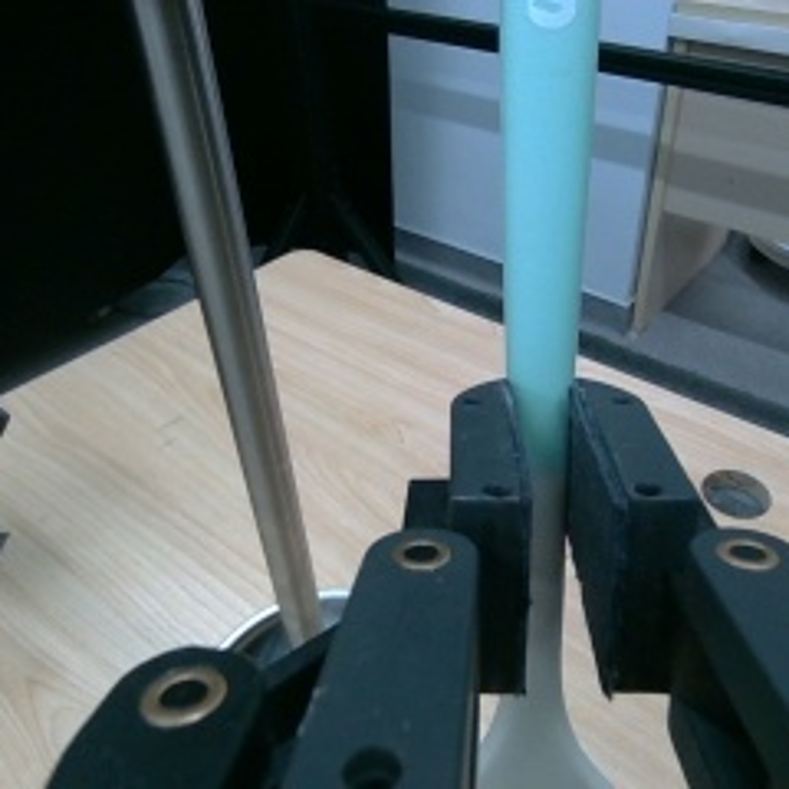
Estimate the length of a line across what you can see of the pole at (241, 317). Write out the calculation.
True size: about 1.8 cm
Edge pixels: (206, 325), (261, 313)
Size in pixels = sqrt((261 - 206)^2 + (325 - 313)^2) = 56 px
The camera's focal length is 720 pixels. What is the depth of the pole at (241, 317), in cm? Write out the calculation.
Depth = focal length * true size / size in pixels = 720 * 1.8 / 56 = 23.1 cm
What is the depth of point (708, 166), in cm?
146.8
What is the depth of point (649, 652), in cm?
8.1
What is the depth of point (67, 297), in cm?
164.2
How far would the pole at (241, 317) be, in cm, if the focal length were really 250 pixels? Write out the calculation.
Depth = focal length * true size / size in pixels = 250 * 1.8 / 56 = 8.0 cm
